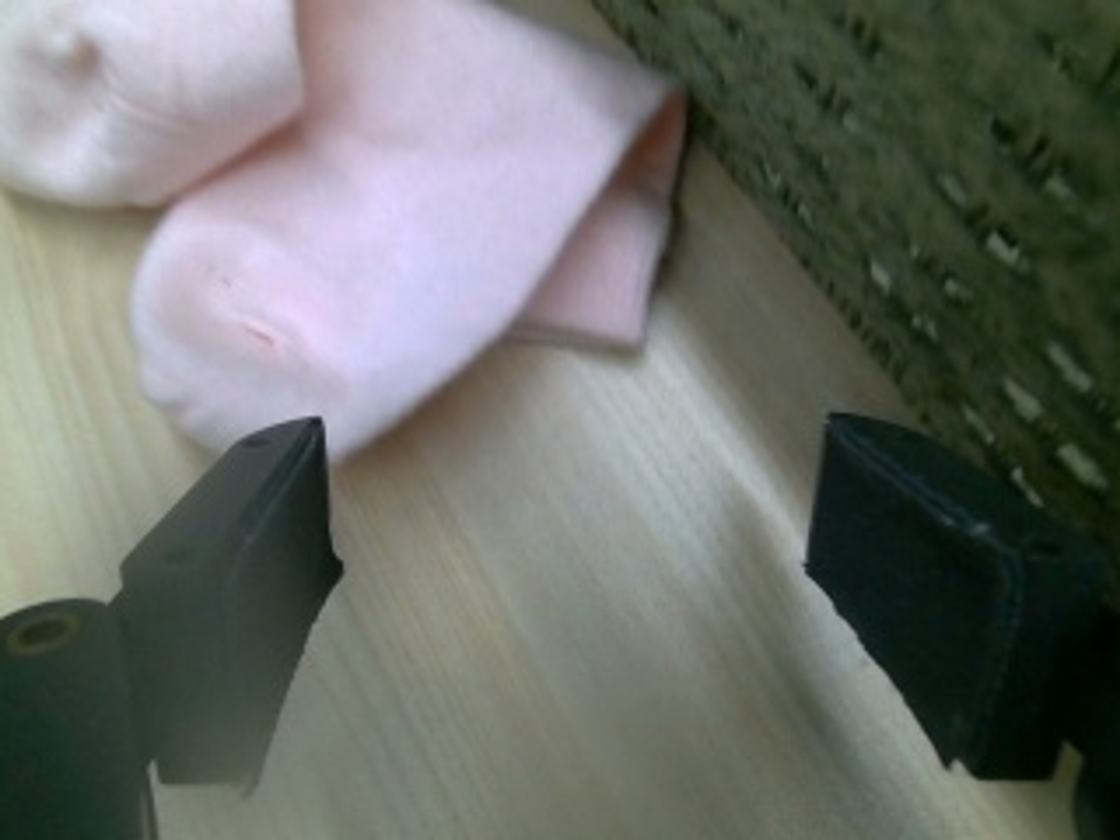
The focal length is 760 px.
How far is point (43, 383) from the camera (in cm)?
15.0
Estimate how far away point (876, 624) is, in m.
0.084
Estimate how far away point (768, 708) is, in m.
0.119
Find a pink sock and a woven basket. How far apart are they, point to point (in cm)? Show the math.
Pink sock: pixel (449, 208), depth ≈ 13.3 cm
Woven basket: pixel (985, 152), depth ≈ 8.4 cm
Offset in the image plane ≈ 6.4 cm
Depth offset = 13.3 - 8.4 = 4.9 cm
Total distance = sqrt(offset in the image plane^2 + depth offset^2) = sqrt(6.4^2 + 4.9^2) = 8.1 cm
